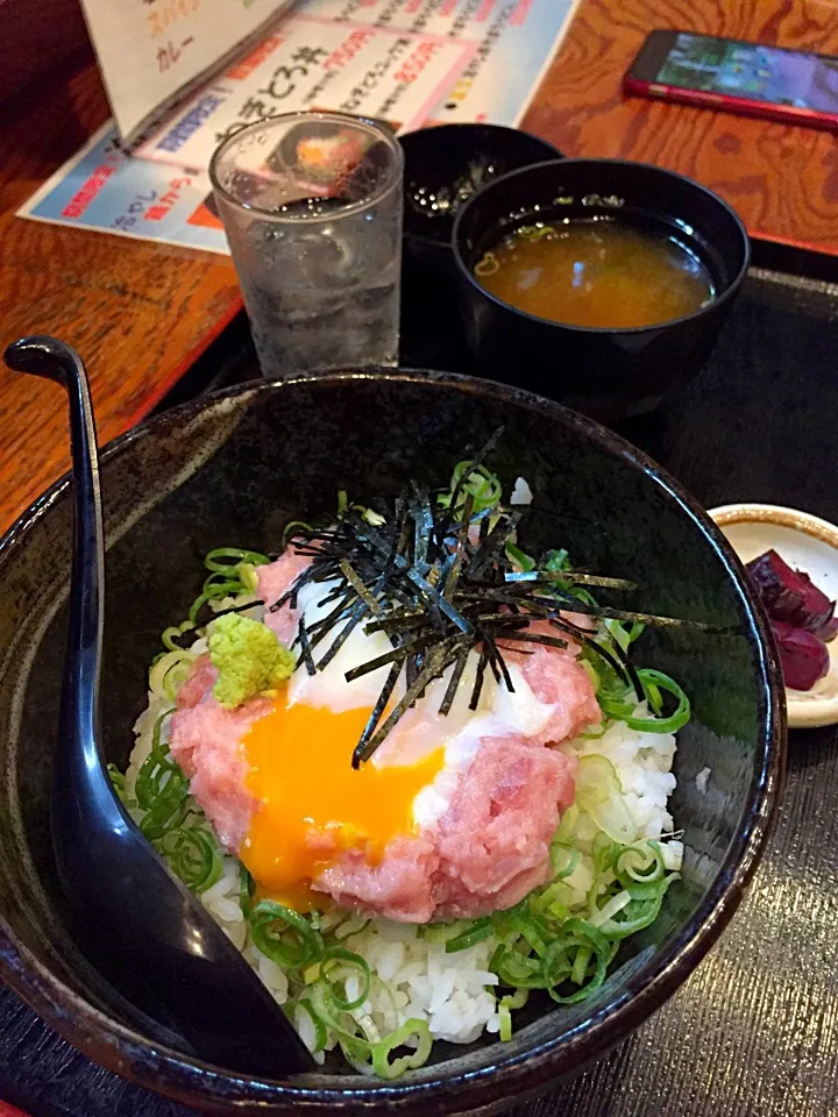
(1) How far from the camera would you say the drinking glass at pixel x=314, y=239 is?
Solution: 42.4 cm
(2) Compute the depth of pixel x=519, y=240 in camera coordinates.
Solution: 45.7 cm
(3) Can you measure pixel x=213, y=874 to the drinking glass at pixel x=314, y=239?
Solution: 20.4 cm
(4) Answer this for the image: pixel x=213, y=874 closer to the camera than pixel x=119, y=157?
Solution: yep
